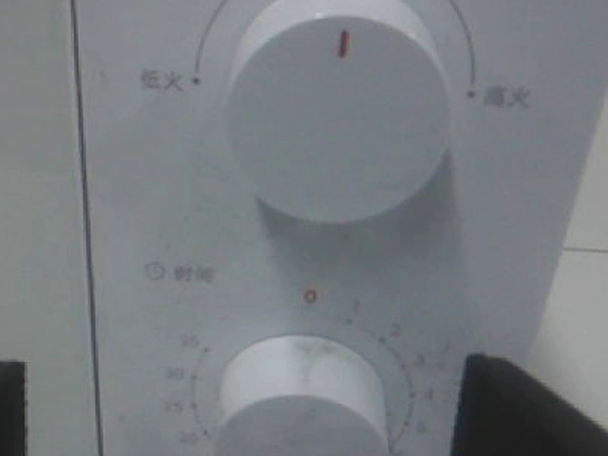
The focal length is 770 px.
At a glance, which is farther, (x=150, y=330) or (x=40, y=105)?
(x=150, y=330)

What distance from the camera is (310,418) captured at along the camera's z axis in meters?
0.153

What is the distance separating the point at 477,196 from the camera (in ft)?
0.486

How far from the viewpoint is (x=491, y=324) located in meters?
0.163

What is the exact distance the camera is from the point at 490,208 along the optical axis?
0.150 m

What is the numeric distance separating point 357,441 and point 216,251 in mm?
47

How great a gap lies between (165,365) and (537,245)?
8.2 cm

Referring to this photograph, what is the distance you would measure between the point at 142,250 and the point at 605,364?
0.289m

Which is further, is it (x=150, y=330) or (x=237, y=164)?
(x=150, y=330)

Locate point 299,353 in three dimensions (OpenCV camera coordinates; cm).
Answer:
(-0.1, 2.6, 15.9)

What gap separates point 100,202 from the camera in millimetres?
149

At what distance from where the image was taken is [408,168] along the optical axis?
0.128 m

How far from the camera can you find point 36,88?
13.8 centimetres

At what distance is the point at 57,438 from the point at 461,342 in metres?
0.096

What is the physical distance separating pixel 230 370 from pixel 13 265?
51 millimetres

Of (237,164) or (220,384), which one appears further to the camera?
(220,384)

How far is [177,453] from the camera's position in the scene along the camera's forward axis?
0.597ft

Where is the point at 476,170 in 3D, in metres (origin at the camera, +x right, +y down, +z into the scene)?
(0.032, -0.011, 0.145)

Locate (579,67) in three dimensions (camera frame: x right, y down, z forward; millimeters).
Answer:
(47, -28, 137)

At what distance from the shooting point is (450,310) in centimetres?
16.1

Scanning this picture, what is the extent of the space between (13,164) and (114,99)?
26 millimetres
